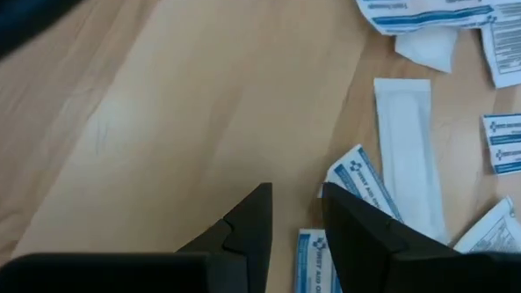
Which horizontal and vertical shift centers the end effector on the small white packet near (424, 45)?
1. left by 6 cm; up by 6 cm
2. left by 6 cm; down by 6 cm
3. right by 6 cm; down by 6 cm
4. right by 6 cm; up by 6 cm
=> 4.
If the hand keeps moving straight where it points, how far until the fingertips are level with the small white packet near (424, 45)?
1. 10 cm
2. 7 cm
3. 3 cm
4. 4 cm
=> 4.
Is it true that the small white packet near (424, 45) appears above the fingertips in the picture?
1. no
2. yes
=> 2.
